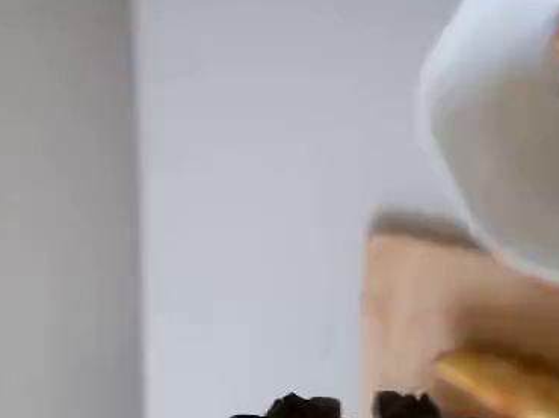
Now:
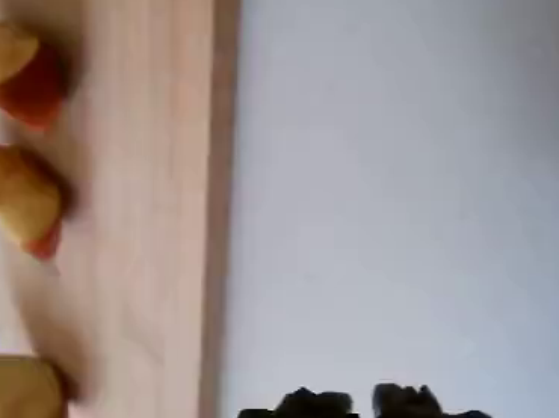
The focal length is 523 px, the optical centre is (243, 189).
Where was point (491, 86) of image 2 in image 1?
out of view
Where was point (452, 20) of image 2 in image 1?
out of view
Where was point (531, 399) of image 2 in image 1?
out of view
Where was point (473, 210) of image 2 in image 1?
out of view
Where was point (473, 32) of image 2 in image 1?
out of view
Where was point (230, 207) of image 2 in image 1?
out of view
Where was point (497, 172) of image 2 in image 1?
out of view
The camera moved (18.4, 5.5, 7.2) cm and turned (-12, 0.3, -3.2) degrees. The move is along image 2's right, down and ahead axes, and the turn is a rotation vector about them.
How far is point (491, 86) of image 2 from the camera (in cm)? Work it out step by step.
Same point in image 1: out of view, so can't triangulate
Estimated depth ~ 7.9 cm
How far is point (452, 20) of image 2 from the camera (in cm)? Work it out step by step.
Same point in image 1: out of view, so can't triangulate
Estimated depth ~ 8.0 cm
